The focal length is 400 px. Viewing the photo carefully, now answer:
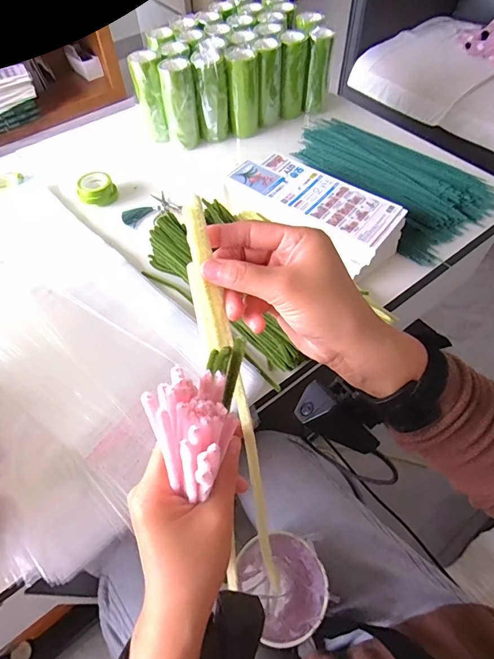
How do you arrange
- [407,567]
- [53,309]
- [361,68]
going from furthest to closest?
[361,68]
[53,309]
[407,567]

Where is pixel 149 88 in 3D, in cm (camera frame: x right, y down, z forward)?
(-19.1, -47.1, 78.7)

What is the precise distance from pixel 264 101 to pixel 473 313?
94.2cm

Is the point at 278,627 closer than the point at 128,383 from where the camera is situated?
Yes

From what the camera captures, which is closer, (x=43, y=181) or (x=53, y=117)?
(x=43, y=181)

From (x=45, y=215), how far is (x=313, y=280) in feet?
2.216

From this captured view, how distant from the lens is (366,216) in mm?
635

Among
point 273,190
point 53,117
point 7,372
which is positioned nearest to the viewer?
point 7,372

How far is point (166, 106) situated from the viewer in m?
0.792

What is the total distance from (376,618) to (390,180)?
2.207 ft

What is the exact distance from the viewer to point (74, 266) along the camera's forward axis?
645 millimetres

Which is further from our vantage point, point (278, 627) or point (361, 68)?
point (361, 68)

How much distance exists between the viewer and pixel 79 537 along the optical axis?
1.388 ft

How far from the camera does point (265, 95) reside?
0.845 m

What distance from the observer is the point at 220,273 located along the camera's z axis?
0.244 meters

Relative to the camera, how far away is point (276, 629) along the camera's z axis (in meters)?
0.379

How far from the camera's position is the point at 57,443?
483 millimetres

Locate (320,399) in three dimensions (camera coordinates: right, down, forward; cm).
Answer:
(5.3, 5.1, 29.1)

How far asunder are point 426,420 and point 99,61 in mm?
2504

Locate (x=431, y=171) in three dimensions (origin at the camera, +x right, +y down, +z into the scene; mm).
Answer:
(358, -308, 784)

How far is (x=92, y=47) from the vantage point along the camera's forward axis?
6.740 ft

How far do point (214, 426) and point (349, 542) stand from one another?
15.35 inches

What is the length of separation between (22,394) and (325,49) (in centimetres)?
86.0
